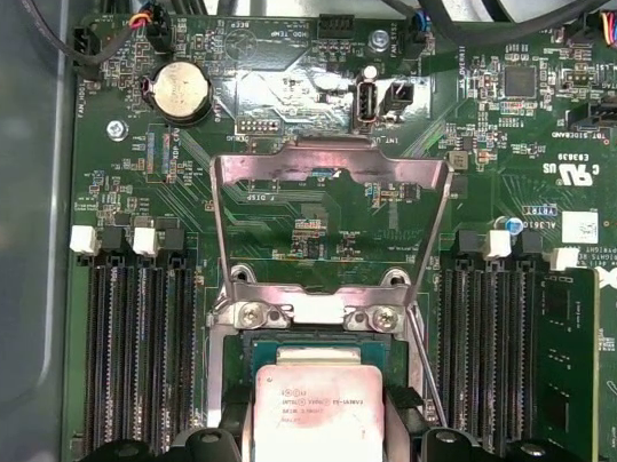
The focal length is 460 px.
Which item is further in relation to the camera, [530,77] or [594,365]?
[530,77]

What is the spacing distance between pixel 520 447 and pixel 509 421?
67 mm

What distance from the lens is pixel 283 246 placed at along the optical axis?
16.4 centimetres

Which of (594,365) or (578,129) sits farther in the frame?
(578,129)

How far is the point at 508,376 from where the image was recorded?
0.532 ft

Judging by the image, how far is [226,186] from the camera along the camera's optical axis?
16.4 centimetres

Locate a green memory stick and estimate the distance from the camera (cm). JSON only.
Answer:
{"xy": [562, 349], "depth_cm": 14.6}

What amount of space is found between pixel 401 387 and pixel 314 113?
9.9 cm

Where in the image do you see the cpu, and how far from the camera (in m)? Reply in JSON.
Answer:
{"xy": [319, 407], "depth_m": 0.148}

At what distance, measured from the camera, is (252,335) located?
15.9 centimetres

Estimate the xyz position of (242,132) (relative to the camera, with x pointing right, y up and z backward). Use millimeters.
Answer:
(-24, 36, -165)

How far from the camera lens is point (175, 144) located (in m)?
0.164

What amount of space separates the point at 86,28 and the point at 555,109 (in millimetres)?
171

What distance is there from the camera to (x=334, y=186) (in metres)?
0.165

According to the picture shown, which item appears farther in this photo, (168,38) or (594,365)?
(168,38)

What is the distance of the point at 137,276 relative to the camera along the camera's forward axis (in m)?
0.158

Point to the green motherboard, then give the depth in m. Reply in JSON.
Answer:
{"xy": [305, 224], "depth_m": 0.164}

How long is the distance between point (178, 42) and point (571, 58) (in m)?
0.146

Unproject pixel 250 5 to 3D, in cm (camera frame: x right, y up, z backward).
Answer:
(-2.4, 9.2, -18.2)

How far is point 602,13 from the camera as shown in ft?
0.499
